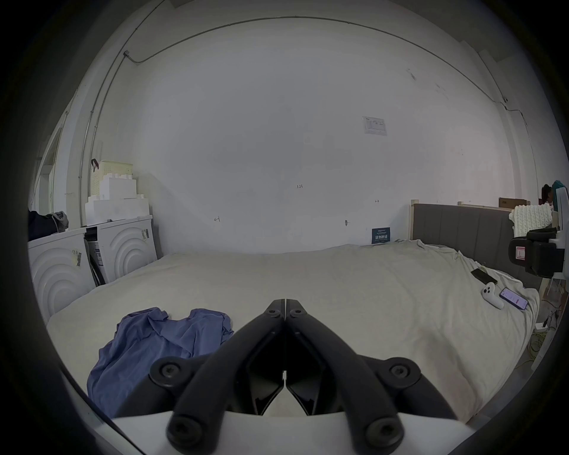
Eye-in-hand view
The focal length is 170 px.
direct distance the surface at (338, 318)–the surface at (153, 323): 56.2 centimeters
sensor-to-surface at (425, 283) distance: 50.1 centimeters
distance camera to the surface at (343, 124): 110.1 centimeters
the surface at (338, 318)/the surface at (362, 119) farther from lens: the surface at (362, 119)
